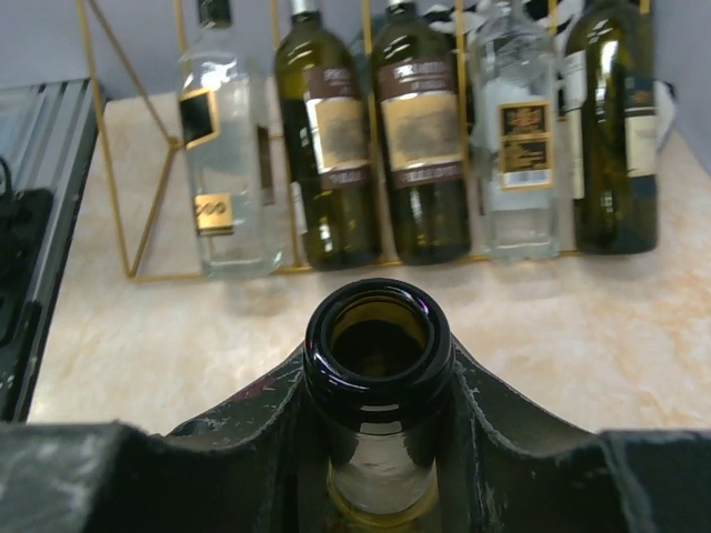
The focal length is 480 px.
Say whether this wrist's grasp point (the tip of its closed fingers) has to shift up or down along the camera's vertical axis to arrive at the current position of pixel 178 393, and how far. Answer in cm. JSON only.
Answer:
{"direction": "down", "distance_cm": 9.0}

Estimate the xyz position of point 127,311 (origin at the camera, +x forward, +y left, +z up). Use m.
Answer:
(0.491, 0.223, -0.044)

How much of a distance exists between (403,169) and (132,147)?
1.286 ft

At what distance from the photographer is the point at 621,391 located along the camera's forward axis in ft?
1.259

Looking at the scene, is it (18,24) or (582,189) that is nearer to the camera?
(582,189)

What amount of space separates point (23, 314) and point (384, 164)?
38.7cm

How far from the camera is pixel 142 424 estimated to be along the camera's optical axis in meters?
0.425

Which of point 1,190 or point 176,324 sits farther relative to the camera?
point 1,190

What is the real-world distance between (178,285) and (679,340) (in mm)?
478

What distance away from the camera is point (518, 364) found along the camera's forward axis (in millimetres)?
409

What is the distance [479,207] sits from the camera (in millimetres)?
459

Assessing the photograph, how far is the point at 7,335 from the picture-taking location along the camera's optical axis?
0.483 meters

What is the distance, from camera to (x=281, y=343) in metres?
0.450

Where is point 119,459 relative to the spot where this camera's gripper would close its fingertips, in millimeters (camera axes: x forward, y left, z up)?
(-114, 26, 8)

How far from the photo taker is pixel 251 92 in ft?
1.377

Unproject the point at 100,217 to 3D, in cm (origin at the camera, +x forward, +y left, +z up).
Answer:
(56.6, 28.5, 5.6)

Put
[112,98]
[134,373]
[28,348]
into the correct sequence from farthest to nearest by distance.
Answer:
1. [112,98]
2. [28,348]
3. [134,373]

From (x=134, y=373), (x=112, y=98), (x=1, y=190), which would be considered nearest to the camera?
(x=134, y=373)

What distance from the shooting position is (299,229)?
17.25 inches

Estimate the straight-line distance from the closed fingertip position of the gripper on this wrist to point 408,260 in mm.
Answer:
294

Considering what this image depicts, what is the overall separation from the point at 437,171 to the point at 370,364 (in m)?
0.311

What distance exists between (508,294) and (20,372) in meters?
0.461

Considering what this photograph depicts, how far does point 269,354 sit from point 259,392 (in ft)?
1.183

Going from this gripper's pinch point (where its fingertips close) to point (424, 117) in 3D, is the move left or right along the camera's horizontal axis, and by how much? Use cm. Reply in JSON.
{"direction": "right", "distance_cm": 4.9}

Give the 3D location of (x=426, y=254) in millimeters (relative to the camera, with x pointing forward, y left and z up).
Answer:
(425, -64, 10)

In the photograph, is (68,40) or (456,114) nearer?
(456,114)

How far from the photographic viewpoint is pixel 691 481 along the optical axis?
30mm
